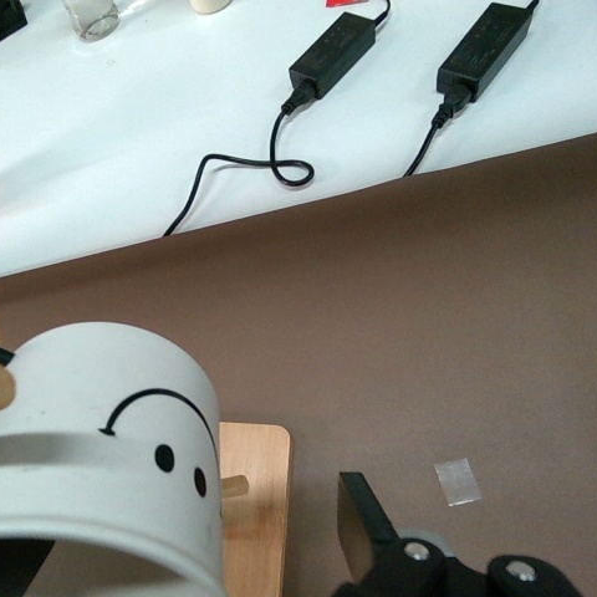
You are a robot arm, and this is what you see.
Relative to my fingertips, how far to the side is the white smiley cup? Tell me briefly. It's 22 mm to the left.
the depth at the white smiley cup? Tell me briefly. 121 mm or so.
